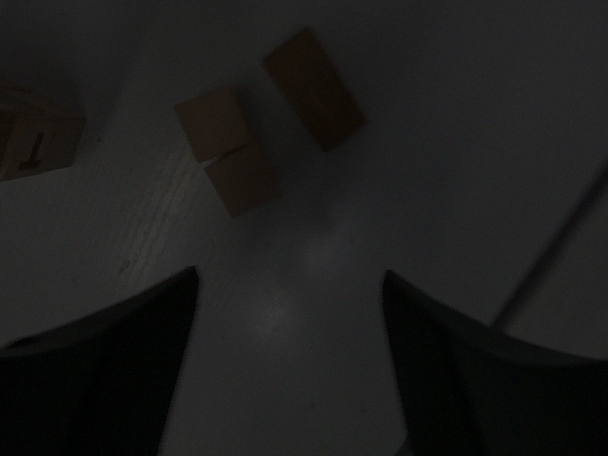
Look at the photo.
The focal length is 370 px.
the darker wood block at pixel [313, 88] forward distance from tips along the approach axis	10.3 centimetres.
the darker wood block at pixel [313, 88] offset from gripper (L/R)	Right: 1.1 centimetres.
